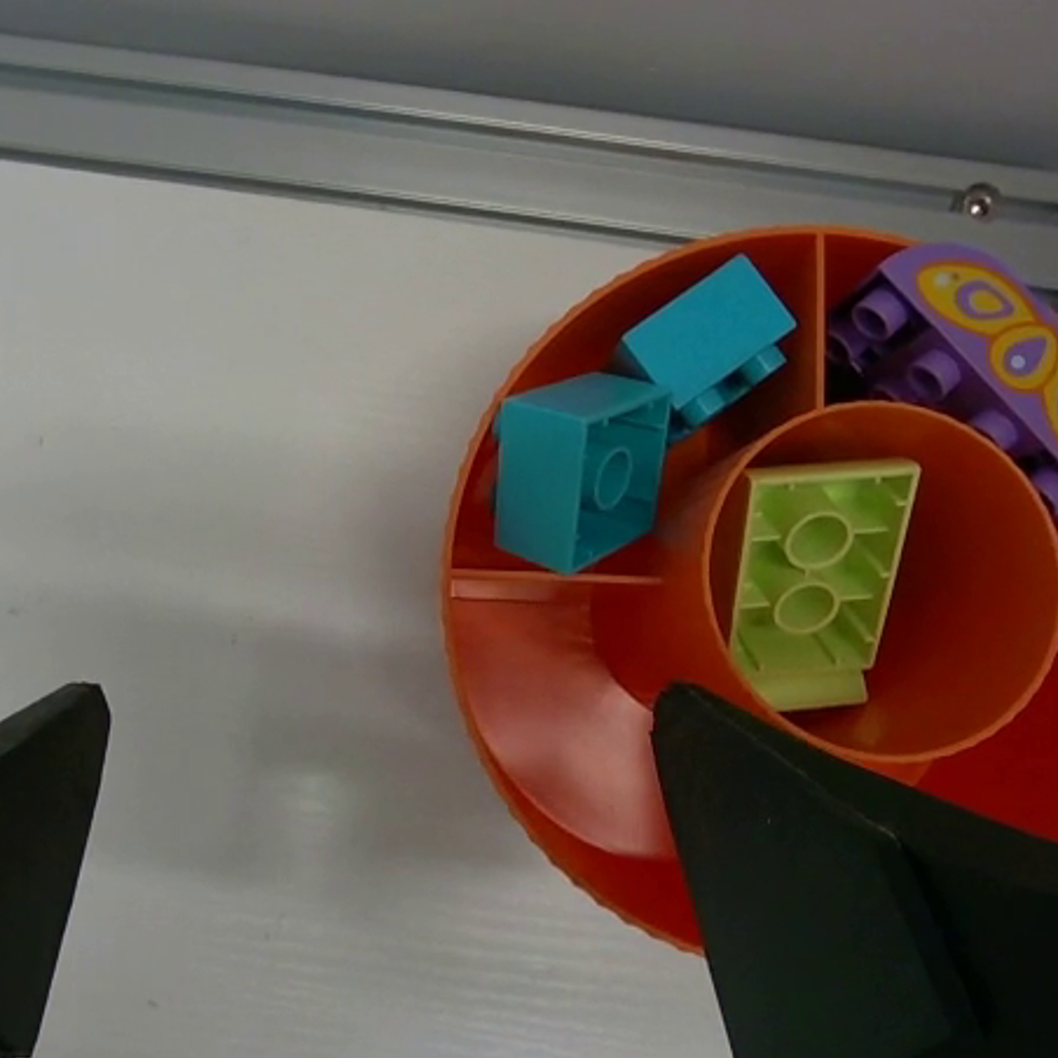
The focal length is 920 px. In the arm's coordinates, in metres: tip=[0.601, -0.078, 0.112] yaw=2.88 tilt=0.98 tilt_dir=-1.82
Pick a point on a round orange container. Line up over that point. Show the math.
Round orange container: pixel (993, 668)
Spot straight below the gripper: (390, 699)
Gap right in the image ≈ 0.111 m
Gap up in the image ≈ 0.005 m
Image right, in the arm's axes = (cos(yaw), sin(yaw)) = (cos(2.88), sin(2.88)) = (-0.966, 0.259)
Image up, in the arm's axes = (-sin(yaw), cos(yaw)) = (-0.259, -0.966)
Move = gap right × image right + gap up × image up = 0.111 × (-0.966, 0.259) + 0.005 × (-0.259, -0.966) = (-0.109, 0.024) m
Goal = tip + move = (0.601, -0.078) + (-0.109, 0.024) = (0.492, -0.054) m
Length of the move = √((-0.109)² + 0.024²) = 0.112 m
Lined up before the move (within 0.02 m)? 0.112 ≥ 0.02, so no
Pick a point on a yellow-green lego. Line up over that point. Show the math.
Yellow-green lego: pixel (827, 525)
Spot straight below the gripper: (390, 699)
Gap right in the image ≈ 0.088 m
Gap up in the image ≈ 0.034 m
Image right, in the arm's axes = (cos(yaw), sin(yaw)) = (cos(2.88), sin(2.88)) = (-0.966, 0.259)
Image up, in the arm's axes = (-sin(yaw), cos(yaw)) = (-0.259, -0.966)
Move = gap right × image right + gap up × image up = 0.088 × (-0.966, 0.259) + 0.034 × (-0.259, -0.966) = (-0.094, -0.010) m
Goal = tip + move = (0.601, -0.078) + (-0.094, -0.010) = (0.507, -0.088) m
Length of the move = √((-0.094)² + (-0.010)²) = 0.095 m
Lined up before the move (within 0.02 m)? 0.095 ≥ 0.02, so no
